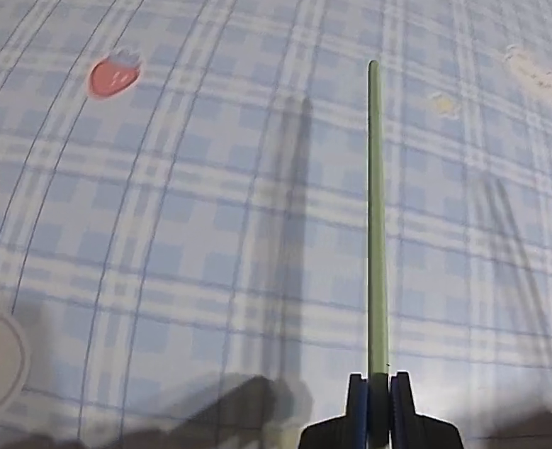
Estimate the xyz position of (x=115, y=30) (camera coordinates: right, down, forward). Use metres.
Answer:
(-0.089, -0.102, 0.204)

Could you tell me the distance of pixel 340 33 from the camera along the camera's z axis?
0.763ft

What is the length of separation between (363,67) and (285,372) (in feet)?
0.53

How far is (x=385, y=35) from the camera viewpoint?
24.0cm

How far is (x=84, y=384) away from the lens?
0.458ft

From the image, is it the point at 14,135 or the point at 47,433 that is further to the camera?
the point at 14,135

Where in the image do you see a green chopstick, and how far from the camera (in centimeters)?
(377, 253), 13.9 centimeters

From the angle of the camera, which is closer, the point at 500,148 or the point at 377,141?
the point at 377,141

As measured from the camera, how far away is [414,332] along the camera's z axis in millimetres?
171

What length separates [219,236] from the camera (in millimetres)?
172

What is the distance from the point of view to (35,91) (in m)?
0.18

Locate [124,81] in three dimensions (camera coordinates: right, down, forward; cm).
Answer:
(-7.4, -6.8, 19.2)

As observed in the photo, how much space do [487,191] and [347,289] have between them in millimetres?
99

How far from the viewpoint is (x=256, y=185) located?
0.18 m

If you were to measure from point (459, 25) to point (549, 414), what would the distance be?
25.6cm

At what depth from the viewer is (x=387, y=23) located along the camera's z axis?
0.807ft

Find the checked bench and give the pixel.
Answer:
[163, 182]

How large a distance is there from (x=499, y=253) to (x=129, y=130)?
0.602 ft

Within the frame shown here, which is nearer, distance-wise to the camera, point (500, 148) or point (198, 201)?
point (198, 201)
